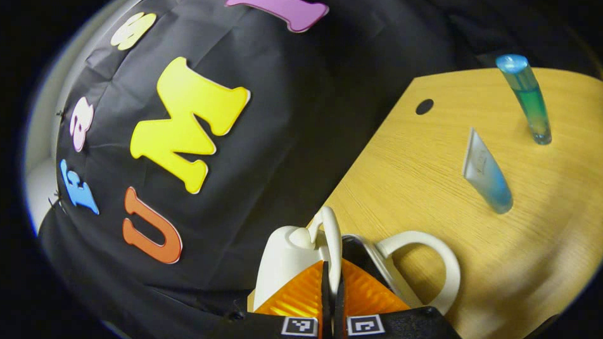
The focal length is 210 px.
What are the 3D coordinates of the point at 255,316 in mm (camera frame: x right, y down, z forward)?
(-23, 68, 61)

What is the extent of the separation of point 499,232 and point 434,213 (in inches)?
4.18

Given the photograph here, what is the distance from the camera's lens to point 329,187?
51.0 centimetres

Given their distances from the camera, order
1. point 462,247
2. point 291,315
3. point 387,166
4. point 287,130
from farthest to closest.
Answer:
point 287,130
point 387,166
point 462,247
point 291,315

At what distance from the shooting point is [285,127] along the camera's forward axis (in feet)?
1.492

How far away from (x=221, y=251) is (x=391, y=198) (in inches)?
20.13

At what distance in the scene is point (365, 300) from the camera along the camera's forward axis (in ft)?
0.253

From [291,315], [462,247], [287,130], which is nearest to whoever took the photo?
[291,315]

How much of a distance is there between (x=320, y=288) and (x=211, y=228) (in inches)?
20.19

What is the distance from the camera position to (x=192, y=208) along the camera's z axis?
0.497 meters

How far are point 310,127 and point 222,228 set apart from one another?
0.390 m

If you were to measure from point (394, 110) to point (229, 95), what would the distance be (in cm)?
42.3

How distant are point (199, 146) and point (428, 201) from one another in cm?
49.9

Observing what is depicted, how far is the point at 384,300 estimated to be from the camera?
0.075m

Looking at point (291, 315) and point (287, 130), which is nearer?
point (291, 315)

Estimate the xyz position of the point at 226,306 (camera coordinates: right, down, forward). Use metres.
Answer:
(-0.345, 0.626, 0.605)

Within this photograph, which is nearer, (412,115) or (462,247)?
(462,247)

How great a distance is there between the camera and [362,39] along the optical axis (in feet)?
1.316

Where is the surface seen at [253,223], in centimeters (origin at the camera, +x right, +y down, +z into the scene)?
(-13.5, 16.2, 51.6)

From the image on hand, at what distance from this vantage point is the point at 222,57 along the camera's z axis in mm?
393

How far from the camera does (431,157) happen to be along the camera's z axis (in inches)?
11.53

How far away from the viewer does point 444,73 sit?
1.187ft

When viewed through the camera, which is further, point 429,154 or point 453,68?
point 453,68
